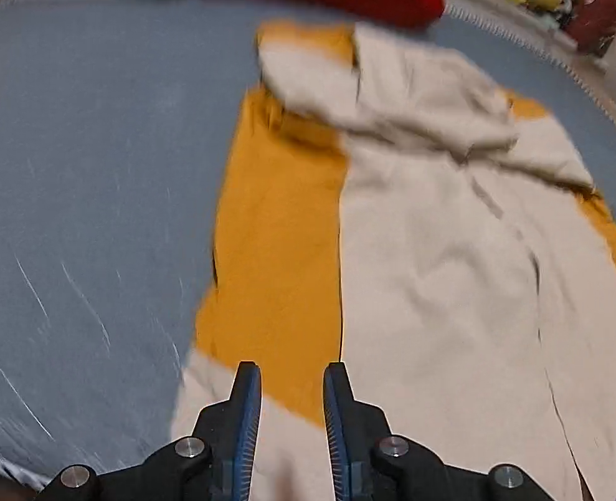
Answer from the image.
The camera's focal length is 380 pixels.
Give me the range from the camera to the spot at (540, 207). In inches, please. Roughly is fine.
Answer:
18 in
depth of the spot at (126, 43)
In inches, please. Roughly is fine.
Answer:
21 in
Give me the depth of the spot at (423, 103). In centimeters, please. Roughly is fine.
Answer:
48 cm
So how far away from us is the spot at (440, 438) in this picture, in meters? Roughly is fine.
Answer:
0.24 m
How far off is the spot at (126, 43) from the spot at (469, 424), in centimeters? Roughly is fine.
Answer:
72 cm
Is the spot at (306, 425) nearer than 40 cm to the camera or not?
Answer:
yep
